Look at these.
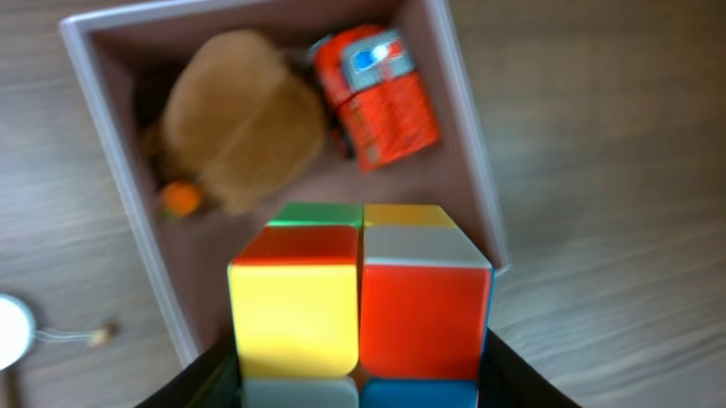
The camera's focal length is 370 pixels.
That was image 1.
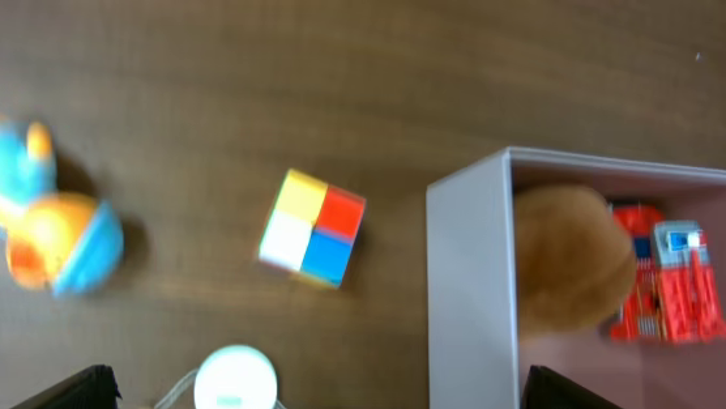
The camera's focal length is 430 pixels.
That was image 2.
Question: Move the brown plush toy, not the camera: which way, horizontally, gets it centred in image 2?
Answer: Left.

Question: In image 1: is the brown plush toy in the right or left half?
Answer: Left.

